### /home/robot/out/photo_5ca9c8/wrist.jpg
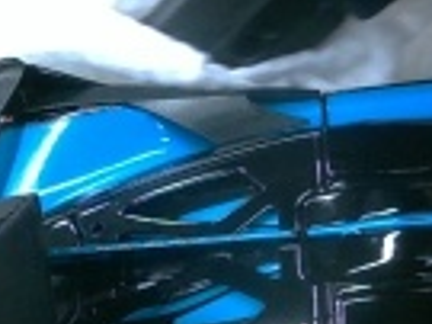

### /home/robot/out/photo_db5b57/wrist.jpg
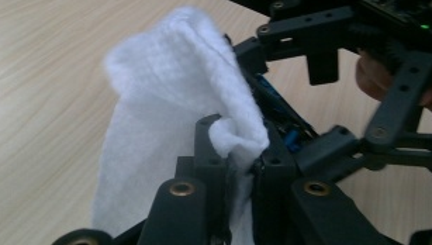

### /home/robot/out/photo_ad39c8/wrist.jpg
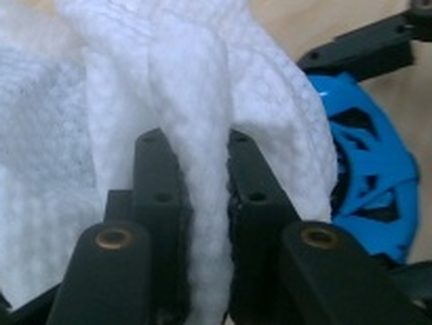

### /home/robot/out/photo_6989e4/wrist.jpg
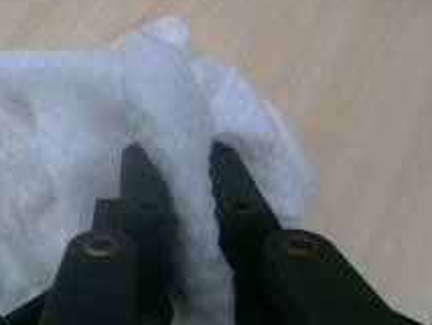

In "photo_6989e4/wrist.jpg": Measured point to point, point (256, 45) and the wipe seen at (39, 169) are 8 cm apart.
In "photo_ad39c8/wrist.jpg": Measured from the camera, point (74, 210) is 9 cm away.
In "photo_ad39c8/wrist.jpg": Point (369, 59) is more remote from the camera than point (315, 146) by 5 cm.
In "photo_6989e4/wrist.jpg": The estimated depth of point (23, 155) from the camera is 9 cm.
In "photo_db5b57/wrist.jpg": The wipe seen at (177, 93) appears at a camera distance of 12 cm.
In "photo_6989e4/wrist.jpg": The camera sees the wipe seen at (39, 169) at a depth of 9 cm.
